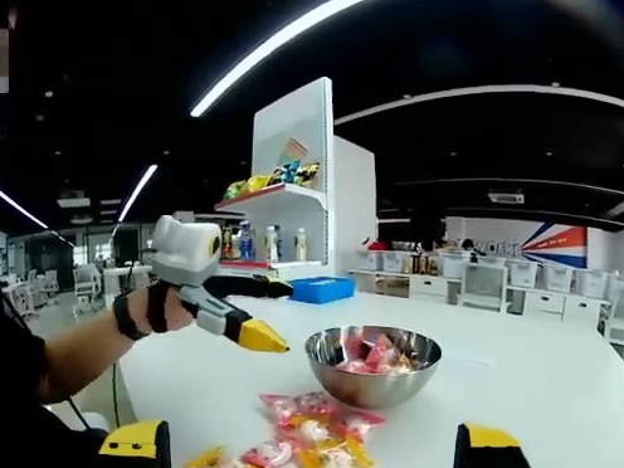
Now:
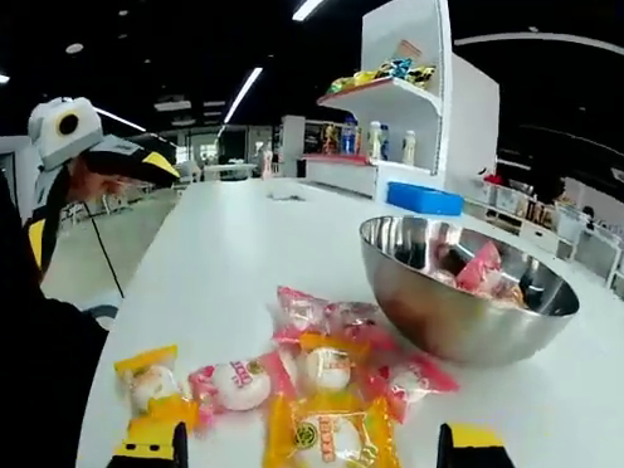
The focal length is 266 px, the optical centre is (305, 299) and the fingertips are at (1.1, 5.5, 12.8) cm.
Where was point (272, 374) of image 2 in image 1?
[288, 441]
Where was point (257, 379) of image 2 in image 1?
[284, 445]
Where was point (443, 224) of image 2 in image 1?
[350, 328]
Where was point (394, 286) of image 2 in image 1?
[331, 380]
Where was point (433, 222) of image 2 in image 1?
[343, 327]
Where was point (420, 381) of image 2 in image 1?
[364, 422]
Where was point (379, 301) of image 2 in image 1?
[326, 389]
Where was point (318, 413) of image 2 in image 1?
[322, 450]
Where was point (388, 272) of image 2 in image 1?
[326, 374]
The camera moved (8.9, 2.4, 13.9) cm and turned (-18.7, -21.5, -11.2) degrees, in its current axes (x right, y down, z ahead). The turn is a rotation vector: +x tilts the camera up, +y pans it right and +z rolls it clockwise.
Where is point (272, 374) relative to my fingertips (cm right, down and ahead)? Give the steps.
Same point in image 1: (288, 441)
Lens distortion: large, but it has little effect on this depth
With the camera's turn undone = (288, 441) rotated by (18.7, 21.5, 11.2) degrees = (369, 349)
Parallax in x = 369 - 272 = 97 px
Pixels from centre = 369 - 305 = 64 px
Depth = (focal length * move right - pixels from centre * move ahead) / parallax = (266 * 8.9 - 64 * 13.9) / 97 = (2367.4 - 889.6) / 97 = 1477.8 / 97 = 15.2 cm
Right of the camera: about -2.0 cm
Down from the camera: about 4.5 cm
Offset = (right, down, depth) - fingertips = (-2.0, 4.5, 15.2) - (1.1, 5.5, 12.8) = (-3.1, -1.0, 2.4) cm
Between the fingers? no
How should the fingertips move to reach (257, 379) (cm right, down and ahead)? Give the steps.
Same point in image 1: (284, 445)
Lens distortion: too large to triangulate
Estimated depth: about 15.2 cm
Right of the camera: about -2.9 cm
Down from the camera: about 4.8 cm
Offset = (right, down, depth) - fingertips = (-2.9, 4.8, 15.2) - (1.1, 5.5, 12.8) = (-4.0, -0.7, 2.4) cm
Between the fingers? no
